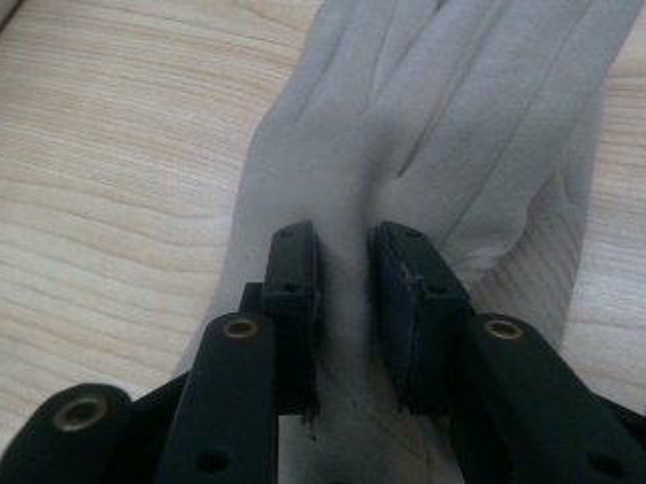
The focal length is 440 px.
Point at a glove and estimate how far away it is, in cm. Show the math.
Position in the image: (428, 130)
Opposite edges: (239, 188), (575, 268)
Span in the image = √((575 - 239)² + (268 - 188)²) = 345 px
Real span ≈ 9.3 cm
Distance from the camera = focal length · real span / span in the image = 440 · 9.3 / 345 = 11.9 cm
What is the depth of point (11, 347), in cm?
14.0
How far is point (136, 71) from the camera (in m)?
0.178
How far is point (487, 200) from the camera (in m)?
0.108
